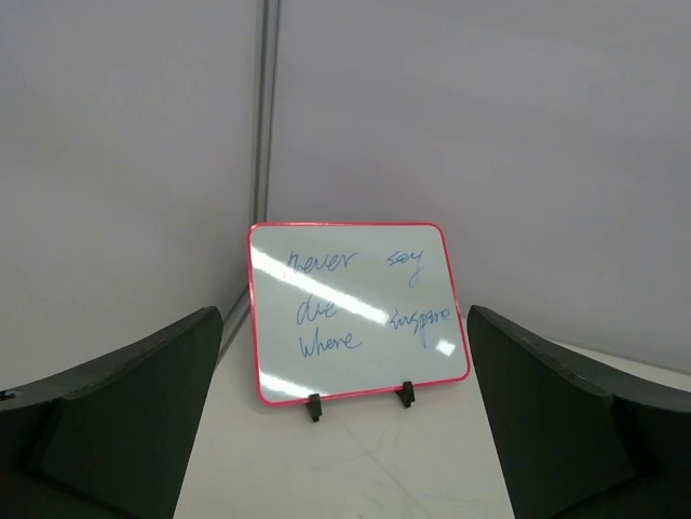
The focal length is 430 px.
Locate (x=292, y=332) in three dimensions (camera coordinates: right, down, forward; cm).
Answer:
(-8.5, 9.9, 63.4)

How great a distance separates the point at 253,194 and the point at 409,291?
346 millimetres

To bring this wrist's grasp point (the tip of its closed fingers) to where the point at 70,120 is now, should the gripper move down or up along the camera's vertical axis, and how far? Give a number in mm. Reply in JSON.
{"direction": "up", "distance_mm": 134}

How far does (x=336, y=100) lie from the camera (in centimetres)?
70.7

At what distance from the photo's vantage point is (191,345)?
123 mm

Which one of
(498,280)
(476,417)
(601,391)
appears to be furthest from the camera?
(498,280)

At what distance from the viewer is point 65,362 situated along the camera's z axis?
0.41 meters

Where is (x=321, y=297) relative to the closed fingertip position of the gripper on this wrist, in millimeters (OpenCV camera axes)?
(-41, 32, 512)

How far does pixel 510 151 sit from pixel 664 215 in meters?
0.29

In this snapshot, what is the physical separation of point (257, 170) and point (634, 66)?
2.021 feet

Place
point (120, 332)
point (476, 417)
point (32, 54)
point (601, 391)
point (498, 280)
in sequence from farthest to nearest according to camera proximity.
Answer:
1. point (498, 280)
2. point (476, 417)
3. point (120, 332)
4. point (32, 54)
5. point (601, 391)

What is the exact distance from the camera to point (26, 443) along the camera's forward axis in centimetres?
6.1

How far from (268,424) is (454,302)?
362 mm

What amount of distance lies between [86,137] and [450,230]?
2.018 feet

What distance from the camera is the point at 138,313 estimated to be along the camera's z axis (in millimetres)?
518

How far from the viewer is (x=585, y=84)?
63.6 cm

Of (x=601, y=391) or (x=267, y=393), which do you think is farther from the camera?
(x=267, y=393)

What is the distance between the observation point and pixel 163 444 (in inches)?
4.15

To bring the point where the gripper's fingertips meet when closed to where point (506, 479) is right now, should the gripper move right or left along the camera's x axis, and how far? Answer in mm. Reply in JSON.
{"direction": "right", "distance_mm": 45}

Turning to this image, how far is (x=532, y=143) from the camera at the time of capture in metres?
0.69

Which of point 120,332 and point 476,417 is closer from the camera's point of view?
point 120,332

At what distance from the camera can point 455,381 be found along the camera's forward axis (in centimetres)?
69.3

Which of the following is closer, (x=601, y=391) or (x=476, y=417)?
(x=601, y=391)

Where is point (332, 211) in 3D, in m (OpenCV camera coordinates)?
(-0.033, -0.106, 0.826)

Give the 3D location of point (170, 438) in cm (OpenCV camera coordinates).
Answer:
(-4.6, 4.5, 10.9)

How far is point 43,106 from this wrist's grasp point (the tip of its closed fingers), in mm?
307

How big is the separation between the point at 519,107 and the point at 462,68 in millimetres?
111
